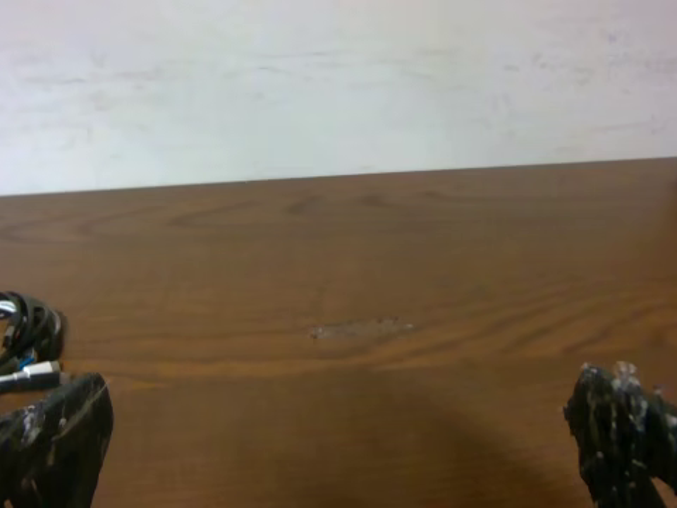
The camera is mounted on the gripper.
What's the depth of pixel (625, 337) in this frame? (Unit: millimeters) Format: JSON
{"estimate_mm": 347}

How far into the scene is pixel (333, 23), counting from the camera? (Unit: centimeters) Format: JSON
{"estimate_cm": 52.3}

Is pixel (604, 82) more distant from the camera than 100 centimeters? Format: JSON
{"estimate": false}

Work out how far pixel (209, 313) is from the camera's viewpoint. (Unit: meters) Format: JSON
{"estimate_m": 0.382}

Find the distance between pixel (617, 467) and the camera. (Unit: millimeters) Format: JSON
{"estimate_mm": 83}

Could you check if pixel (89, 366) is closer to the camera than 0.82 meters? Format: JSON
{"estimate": true}

